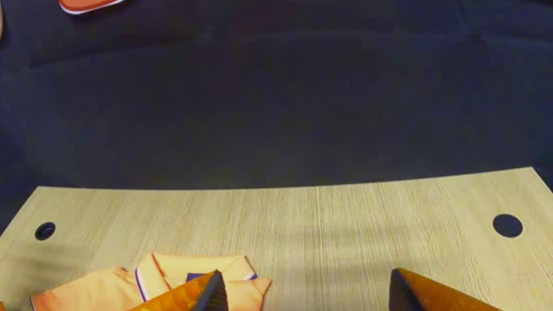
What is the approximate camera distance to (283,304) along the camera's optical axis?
0.365 metres

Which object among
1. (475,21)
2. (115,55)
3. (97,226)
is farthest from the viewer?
(97,226)

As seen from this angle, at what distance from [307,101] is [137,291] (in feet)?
1.270

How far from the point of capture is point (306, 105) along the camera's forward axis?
41.4cm

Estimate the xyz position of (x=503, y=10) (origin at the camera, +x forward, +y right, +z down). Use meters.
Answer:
(0.267, 0.263, -0.193)

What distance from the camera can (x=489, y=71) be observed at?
13.24 inches

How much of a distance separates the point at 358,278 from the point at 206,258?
216 mm

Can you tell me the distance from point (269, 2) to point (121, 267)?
0.473 m

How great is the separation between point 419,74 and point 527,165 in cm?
35.0

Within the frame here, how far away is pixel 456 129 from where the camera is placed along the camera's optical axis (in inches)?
16.57

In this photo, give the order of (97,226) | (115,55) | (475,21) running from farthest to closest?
(97,226), (115,55), (475,21)

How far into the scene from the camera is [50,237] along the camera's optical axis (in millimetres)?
501

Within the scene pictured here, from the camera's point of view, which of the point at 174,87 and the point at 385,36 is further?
the point at 174,87

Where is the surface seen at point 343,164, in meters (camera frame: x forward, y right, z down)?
(0.501, 0.107, 0.018)

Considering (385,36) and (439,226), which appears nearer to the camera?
(385,36)

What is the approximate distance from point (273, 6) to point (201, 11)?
8.2cm

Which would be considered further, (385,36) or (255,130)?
(255,130)

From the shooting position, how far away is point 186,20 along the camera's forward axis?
0.330 m

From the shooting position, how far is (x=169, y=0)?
310 mm

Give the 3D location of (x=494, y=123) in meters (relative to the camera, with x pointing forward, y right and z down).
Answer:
(0.403, 0.331, -0.054)

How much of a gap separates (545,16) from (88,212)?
84.1cm

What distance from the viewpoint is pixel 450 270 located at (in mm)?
357

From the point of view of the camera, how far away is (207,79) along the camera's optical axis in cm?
39.4
